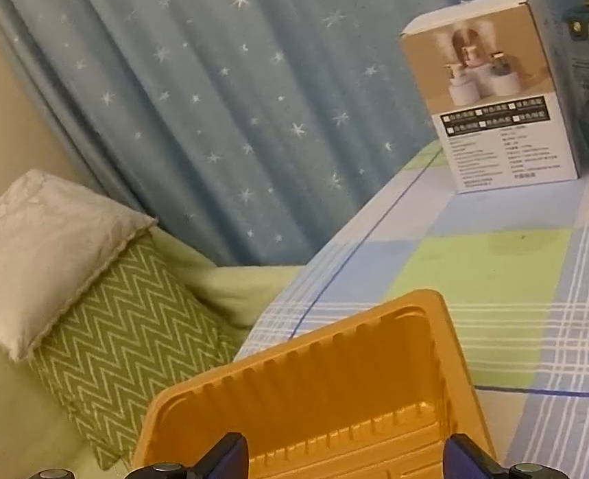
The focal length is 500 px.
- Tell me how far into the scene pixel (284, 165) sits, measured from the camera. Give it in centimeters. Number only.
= 109.5
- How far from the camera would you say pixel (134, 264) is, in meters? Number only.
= 1.077
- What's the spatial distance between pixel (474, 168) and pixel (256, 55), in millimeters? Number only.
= 498
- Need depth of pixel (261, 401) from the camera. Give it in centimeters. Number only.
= 33.1
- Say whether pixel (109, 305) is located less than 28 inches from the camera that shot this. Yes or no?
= no
